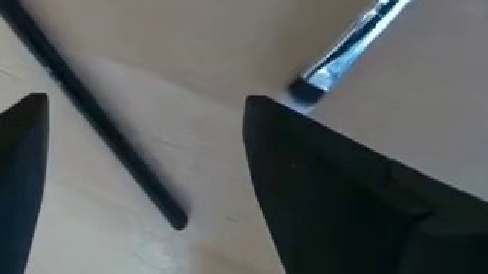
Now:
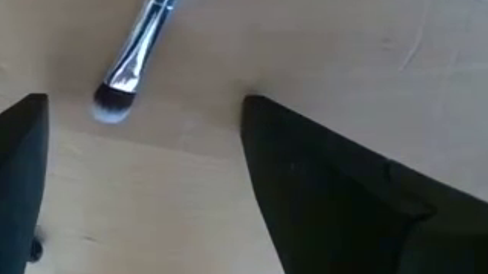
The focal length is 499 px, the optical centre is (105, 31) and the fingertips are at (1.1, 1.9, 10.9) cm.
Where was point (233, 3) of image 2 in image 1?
[450, 27]
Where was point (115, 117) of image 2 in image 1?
[302, 108]
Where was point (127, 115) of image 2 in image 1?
[313, 109]
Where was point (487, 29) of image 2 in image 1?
out of view
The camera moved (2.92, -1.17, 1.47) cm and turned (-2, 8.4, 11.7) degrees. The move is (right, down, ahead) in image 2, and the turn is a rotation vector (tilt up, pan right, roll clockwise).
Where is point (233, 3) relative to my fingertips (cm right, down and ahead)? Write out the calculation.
Match in image 1: (450, 27)
Lens distortion: small
Without the rotation = (450, 27) rotated by (2, -8.4, -11.7) degrees = (344, -47)
Shift in x = 344 - 233 = 111 px
Pixels from centre = 344 - 105 = 239 px
Depth = (focal length * move right - pixels from centre * move ahead) / shift = (499 * 2.92 - 239 * 1.47) / 111 = (1457.08 - 351.33) / 111 = 1105.75 / 111 = 10.0 cm
Right of the camera = (x - centre x) * depth / focal length = (233 - 105) * 10.0 / 499 = 2.6 cm
Down from the camera = (y - centre y) * depth / focal length = (3 - 31) * 10.0 / 499 = -0.6 cm
Offset = (right, down, depth) - fingertips = (2.6, -0.6, 10.0) - (1.1, 1.9, 10.9) = (1.5, -2.5, -0.9) cm
Between the fingers? no
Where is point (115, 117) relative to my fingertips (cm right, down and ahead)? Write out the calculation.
Match in image 1: (302, 108)
Lens distortion: small
Without the rotation = (302, 108) rotated by (2, -8.4, -11.7) degrees = (230, 55)
Shift in x = 230 - 115 = 115 px
Pixels from centre = 230 - 105 = 125 px
Depth = (focal length * move right - pixels from centre * move ahead) / shift = (499 * 2.92 - 125 * 1.47) / 115 = (1457.08 - 183.75) / 115 = 1273.33 / 115 = 11.1 cm
Right of the camera = (x - centre x) * depth / focal length = (115 - 105) * 11.1 / 499 = 0.2 cm
Down from the camera = (y - centre y) * depth / focal length = (117 - 31) * 11.1 / 499 = 1.9 cm
Offset = (right, down, depth) - fingertips = (0.2, 1.9, 11.1) - (1.1, 1.9, 10.9) = (-0.9, 0.0, 0.2) cm
Between the fingers? yes
